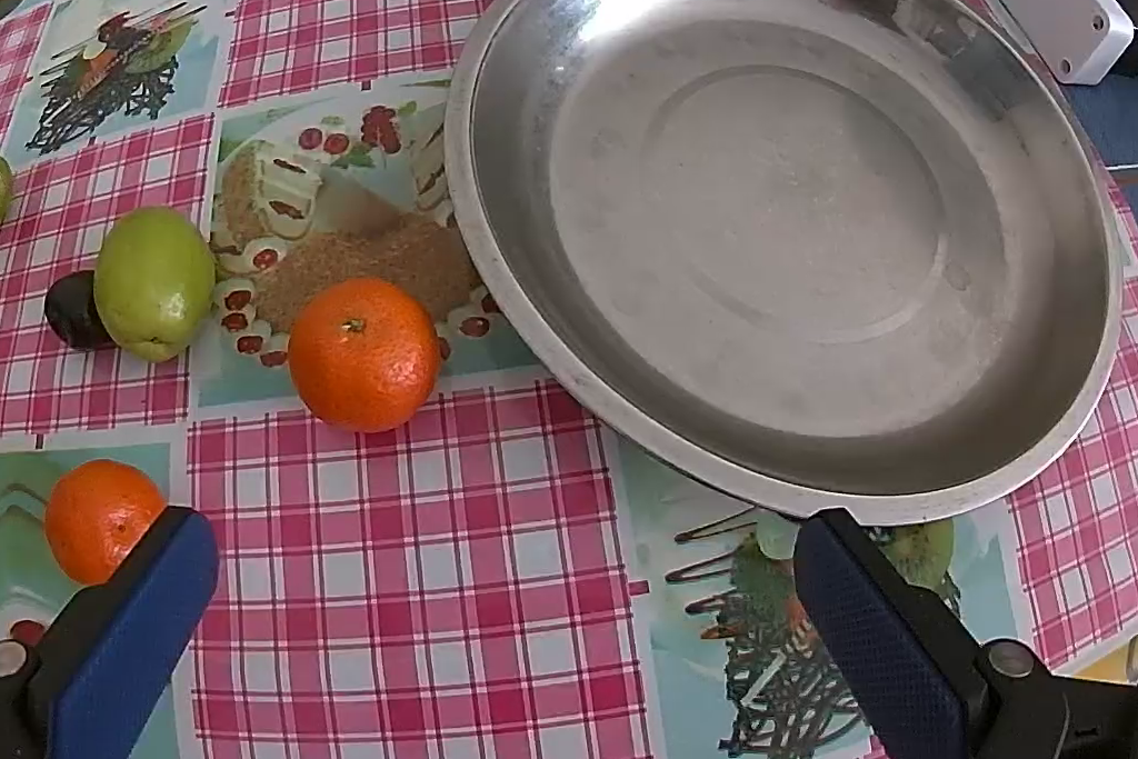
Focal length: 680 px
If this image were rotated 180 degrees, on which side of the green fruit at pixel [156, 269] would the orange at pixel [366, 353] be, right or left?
left

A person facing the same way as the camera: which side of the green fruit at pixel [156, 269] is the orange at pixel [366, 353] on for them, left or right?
right

